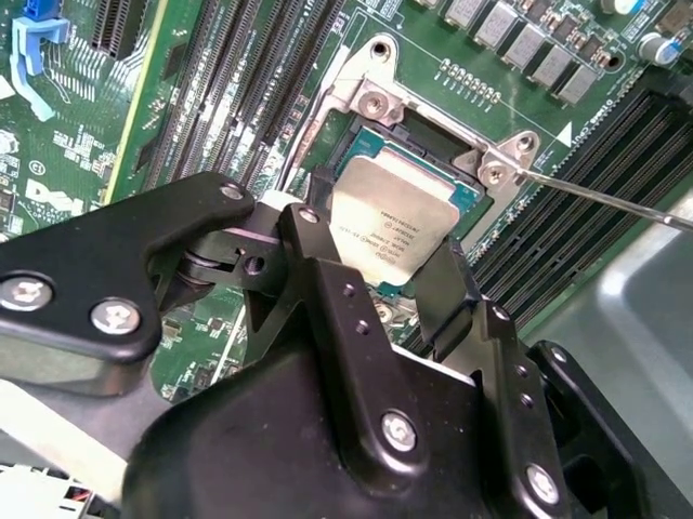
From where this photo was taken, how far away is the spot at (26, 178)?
about 14.6 cm
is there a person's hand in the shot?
no, none in view
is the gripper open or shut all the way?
it's partly open, with a gap between its black fingers.
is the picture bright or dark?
bright and well lit
